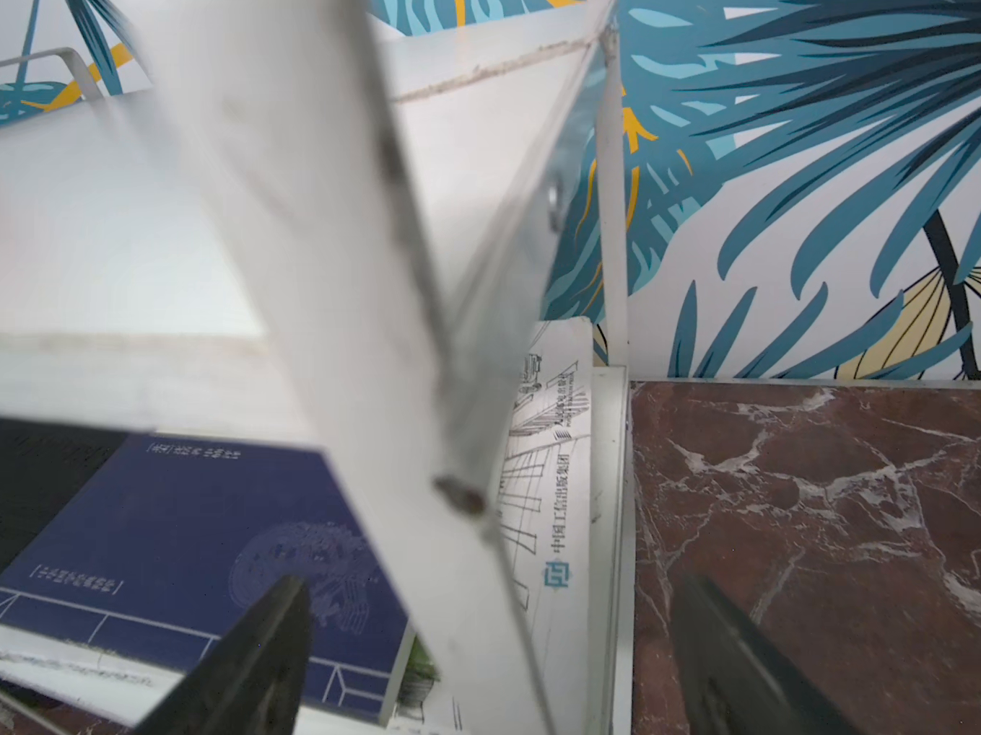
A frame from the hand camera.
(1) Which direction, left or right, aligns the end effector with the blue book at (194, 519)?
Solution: left
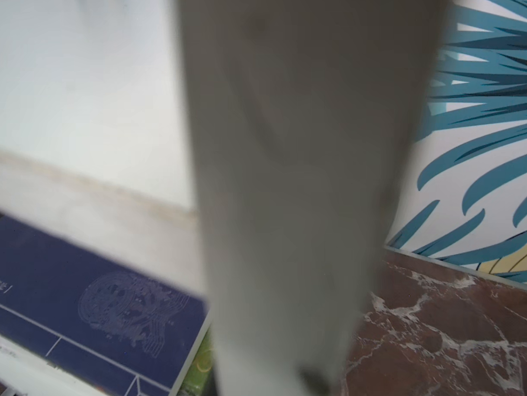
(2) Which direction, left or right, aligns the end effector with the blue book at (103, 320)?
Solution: left
